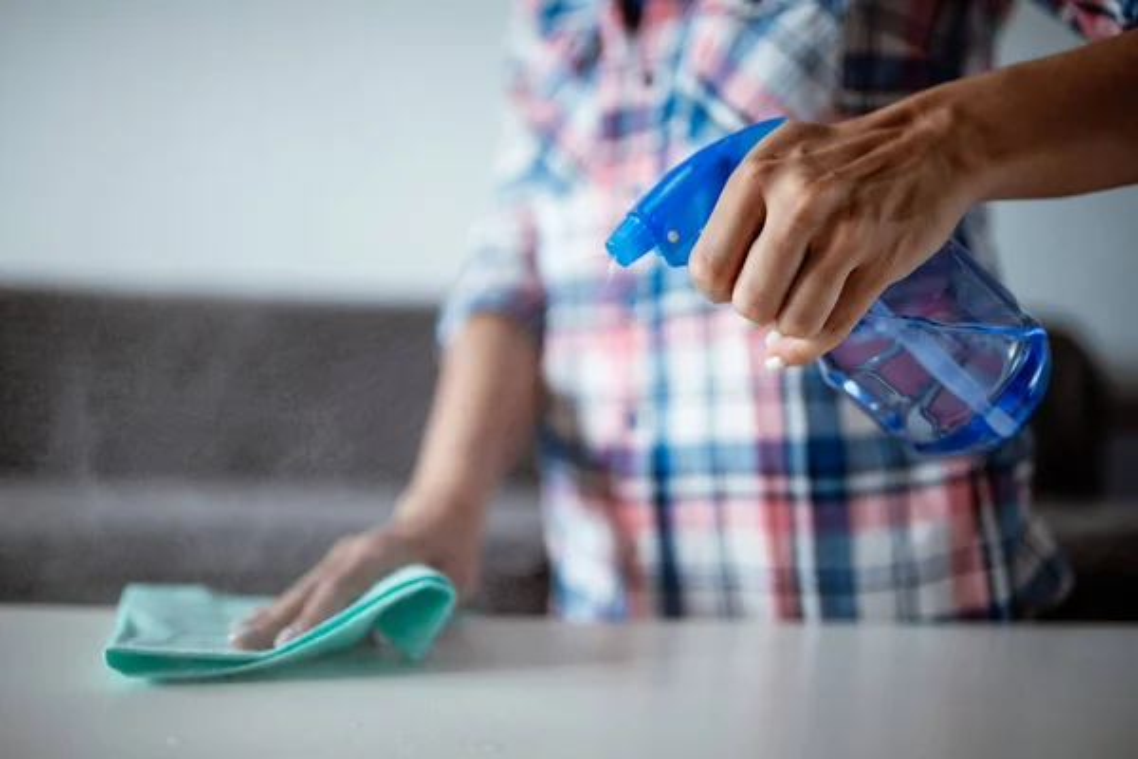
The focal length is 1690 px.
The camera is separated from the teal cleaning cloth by 99.7 cm.
